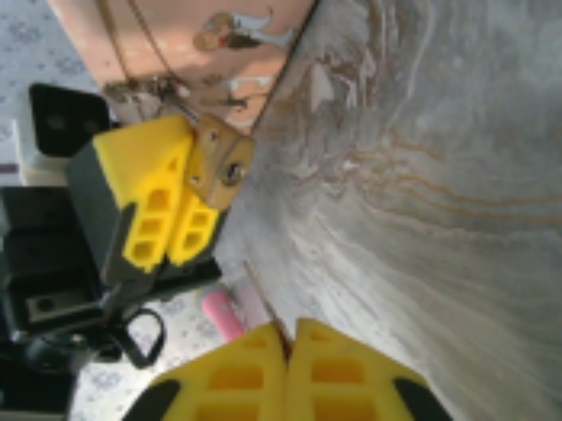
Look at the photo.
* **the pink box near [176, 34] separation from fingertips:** 0.117 m
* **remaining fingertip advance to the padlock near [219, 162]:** 0.049 m
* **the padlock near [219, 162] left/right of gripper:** left
